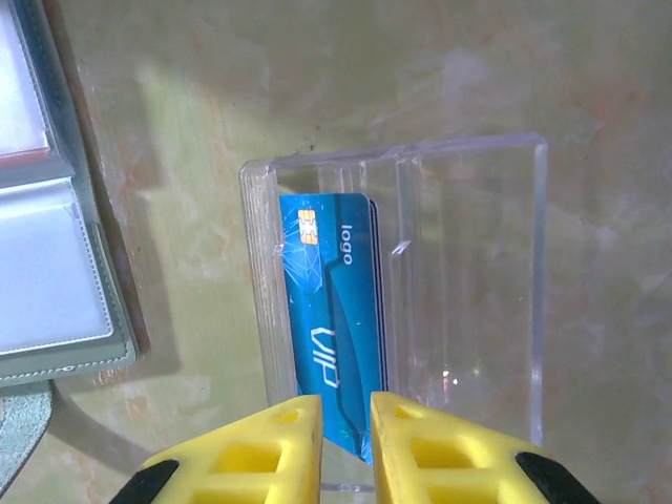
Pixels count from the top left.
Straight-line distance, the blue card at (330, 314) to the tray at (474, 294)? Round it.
Best guess: 7 cm.
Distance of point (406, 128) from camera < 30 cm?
Yes
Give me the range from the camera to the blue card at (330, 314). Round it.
13 cm, roughly.
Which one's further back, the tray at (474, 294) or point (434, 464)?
The tray at (474, 294) is further.
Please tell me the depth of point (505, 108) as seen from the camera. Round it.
The camera is 15 cm from point (505, 108).
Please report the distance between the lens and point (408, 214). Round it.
It's roughly 16 cm from the lens.
